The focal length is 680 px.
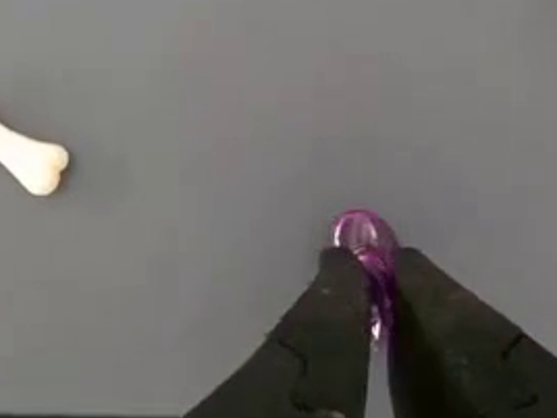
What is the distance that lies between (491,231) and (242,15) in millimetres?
61

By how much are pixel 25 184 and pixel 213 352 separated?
0.05 meters

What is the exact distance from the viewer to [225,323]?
0.412 feet

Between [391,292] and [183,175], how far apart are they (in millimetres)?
51

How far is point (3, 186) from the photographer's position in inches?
5.00

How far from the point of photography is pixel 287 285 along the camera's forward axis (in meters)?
0.12

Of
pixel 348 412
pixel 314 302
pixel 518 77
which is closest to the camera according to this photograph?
pixel 348 412

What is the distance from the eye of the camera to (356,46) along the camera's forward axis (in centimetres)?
12.3

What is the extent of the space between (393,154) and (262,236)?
28 mm

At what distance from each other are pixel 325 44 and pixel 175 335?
6.0 cm

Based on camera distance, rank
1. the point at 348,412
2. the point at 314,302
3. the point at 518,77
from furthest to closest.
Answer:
the point at 518,77, the point at 314,302, the point at 348,412

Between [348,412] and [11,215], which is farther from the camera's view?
[11,215]

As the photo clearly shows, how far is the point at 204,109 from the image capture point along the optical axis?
0.12 meters

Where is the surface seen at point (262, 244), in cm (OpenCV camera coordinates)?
(-0.3, 0.6, 12.5)

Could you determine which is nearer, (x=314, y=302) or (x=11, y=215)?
(x=314, y=302)

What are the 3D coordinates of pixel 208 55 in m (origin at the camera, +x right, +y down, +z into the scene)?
(-0.013, -0.029, 0.124)

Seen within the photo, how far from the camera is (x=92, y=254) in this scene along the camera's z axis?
0.13m

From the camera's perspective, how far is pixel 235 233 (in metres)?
0.12

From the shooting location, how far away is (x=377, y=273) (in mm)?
95

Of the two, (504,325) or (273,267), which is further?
(273,267)

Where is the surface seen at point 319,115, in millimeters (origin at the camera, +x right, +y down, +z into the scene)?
(7, -17, 123)

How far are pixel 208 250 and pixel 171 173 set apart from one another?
0.02 m

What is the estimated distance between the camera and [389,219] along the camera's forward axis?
0.405 feet
